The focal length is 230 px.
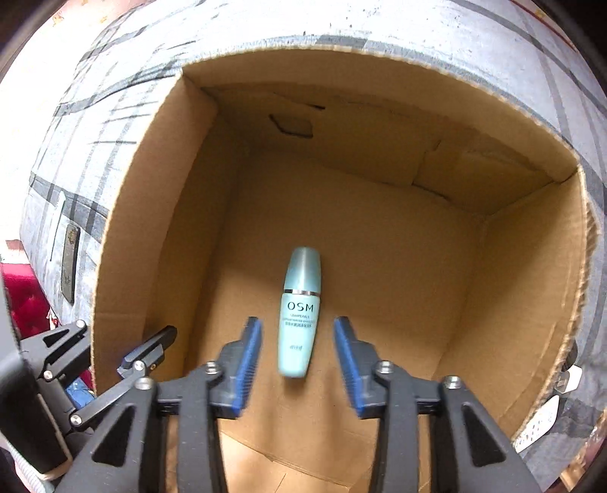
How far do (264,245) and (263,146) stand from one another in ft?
0.273

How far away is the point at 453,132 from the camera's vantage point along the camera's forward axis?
7.8 centimetres

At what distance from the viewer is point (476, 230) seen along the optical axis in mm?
144

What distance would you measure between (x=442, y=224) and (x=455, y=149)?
0.074 metres

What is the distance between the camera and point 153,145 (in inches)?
3.85

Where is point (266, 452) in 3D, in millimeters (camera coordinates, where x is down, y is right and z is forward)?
(193, -34, 178)

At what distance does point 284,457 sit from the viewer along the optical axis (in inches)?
6.83

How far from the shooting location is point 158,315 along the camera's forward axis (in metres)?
0.148

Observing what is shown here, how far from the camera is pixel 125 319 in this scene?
0.380 feet

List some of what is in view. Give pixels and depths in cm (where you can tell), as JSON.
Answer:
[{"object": "white power strip", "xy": [543, 421]}, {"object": "pale teal bottle", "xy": [300, 315], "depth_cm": 15.2}, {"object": "open cardboard box", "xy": [531, 288]}]

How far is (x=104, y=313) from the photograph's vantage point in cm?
10.1

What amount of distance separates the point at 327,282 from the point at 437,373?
112 millimetres

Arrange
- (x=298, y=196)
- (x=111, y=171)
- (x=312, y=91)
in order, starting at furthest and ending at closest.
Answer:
(x=111, y=171)
(x=298, y=196)
(x=312, y=91)

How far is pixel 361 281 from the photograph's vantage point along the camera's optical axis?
165 millimetres

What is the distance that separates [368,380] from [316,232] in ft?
0.395

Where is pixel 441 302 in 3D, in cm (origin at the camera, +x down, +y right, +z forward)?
(3.0, 10.6, 15.0)

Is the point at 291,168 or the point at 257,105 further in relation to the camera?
the point at 291,168

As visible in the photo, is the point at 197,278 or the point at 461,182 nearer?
the point at 461,182
